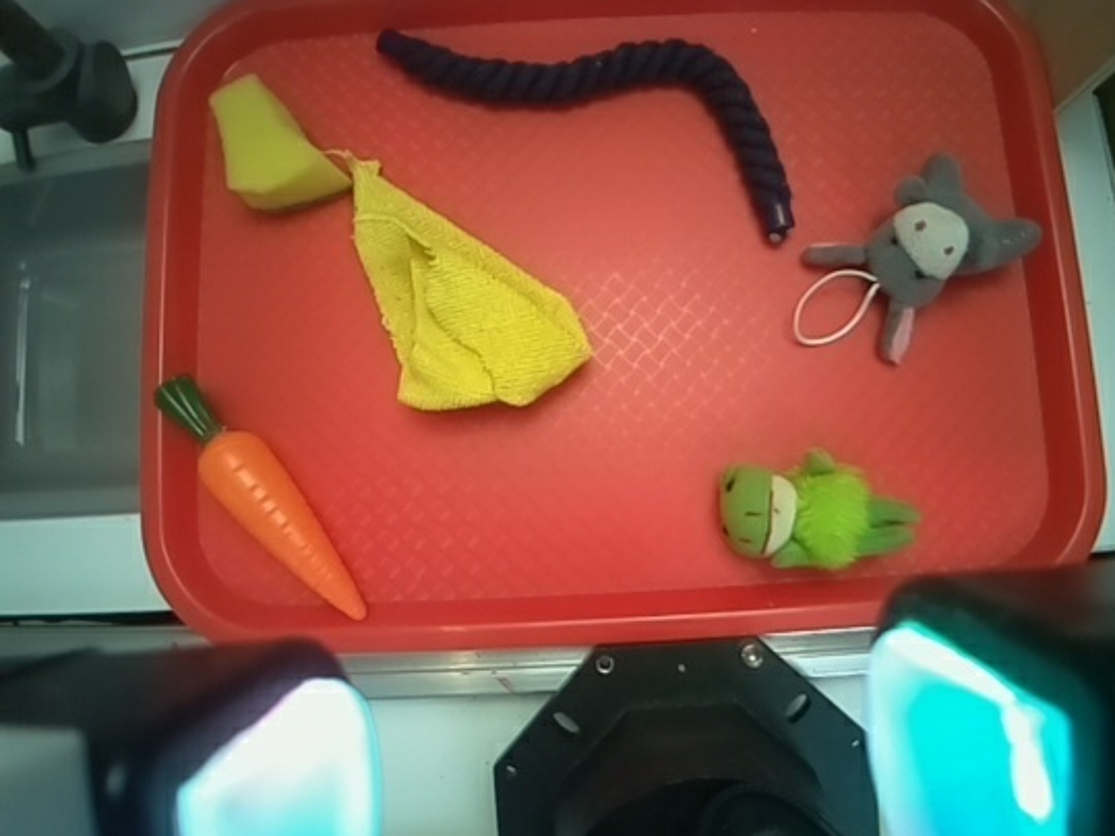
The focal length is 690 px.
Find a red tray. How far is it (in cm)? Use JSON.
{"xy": [621, 553], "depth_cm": 29.5}
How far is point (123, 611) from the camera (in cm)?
29.5
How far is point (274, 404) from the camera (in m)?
0.299
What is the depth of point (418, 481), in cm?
29.7
